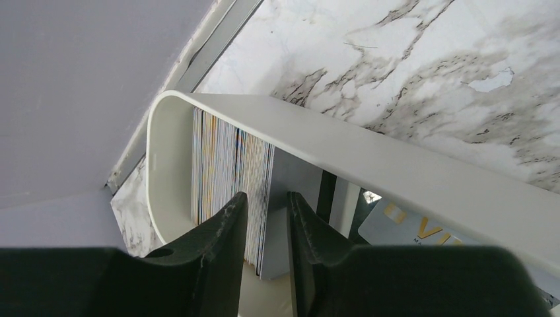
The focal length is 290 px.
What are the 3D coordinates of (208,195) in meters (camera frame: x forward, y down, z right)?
(0.185, 0.021, -0.048)

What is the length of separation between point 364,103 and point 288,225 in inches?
3.32

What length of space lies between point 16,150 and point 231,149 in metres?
0.281

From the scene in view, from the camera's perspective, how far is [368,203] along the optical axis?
6.70 inches

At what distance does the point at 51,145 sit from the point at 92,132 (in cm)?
4.2

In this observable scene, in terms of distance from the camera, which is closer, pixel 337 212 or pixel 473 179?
pixel 473 179

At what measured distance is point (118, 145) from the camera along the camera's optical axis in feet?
1.300

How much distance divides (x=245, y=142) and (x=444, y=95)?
0.339 ft

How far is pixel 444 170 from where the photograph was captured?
0.123m

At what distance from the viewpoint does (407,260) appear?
0.034 meters

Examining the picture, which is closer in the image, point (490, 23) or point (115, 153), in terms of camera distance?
point (490, 23)

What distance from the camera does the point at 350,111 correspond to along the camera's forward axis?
6.89 inches

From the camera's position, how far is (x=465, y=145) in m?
0.140

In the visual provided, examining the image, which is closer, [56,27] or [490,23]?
[490,23]

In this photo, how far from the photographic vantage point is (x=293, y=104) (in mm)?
191

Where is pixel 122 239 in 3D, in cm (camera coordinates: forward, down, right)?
(48.4, 13.2, -27.4)

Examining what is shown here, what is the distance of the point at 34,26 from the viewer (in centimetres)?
18.5

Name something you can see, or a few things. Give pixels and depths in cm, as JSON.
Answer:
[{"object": "smooth off-white tray", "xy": [370, 148], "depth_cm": 13.0}]
